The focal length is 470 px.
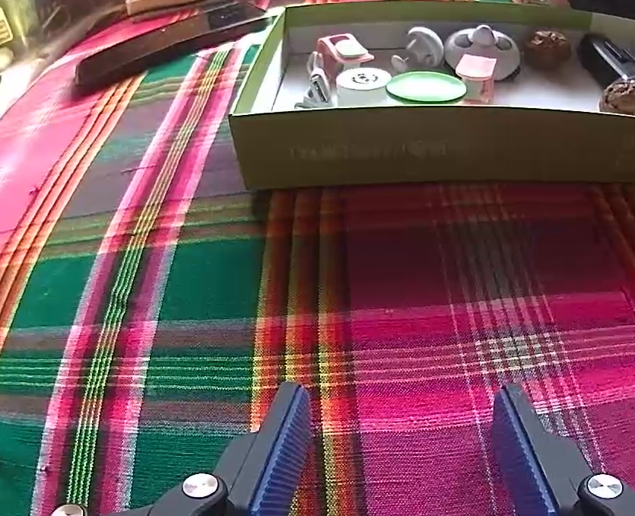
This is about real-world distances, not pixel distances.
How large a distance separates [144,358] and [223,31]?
27.1cm

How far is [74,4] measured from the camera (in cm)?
51.3

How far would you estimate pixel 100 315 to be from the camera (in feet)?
0.534

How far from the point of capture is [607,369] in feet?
0.392

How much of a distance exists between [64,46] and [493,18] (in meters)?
0.468

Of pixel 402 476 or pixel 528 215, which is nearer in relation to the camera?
pixel 402 476

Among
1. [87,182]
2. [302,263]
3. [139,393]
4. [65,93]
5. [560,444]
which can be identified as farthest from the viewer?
[65,93]

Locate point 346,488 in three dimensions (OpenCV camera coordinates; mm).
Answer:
(6, 59, 111)

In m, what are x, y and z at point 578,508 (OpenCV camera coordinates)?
(0.043, 0.043, 0.062)

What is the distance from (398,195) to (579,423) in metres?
0.109

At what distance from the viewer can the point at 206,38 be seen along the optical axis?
32.4 centimetres

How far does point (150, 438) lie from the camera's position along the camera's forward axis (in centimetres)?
12.7

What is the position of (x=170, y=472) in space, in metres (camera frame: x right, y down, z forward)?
(-0.044, 0.059, 0.119)

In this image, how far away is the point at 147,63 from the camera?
0.314 meters

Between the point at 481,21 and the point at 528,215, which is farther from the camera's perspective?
the point at 481,21

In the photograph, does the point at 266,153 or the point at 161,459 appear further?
the point at 266,153

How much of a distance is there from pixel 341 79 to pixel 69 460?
19.4 centimetres

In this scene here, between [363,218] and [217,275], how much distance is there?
0.192 ft

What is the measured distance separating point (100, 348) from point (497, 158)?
0.539ft

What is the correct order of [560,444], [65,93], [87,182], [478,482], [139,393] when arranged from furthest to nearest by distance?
[65,93]
[87,182]
[139,393]
[478,482]
[560,444]

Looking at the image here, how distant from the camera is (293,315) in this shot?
0.151 m

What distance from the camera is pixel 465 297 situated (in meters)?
0.146

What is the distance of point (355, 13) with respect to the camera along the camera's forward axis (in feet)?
0.866
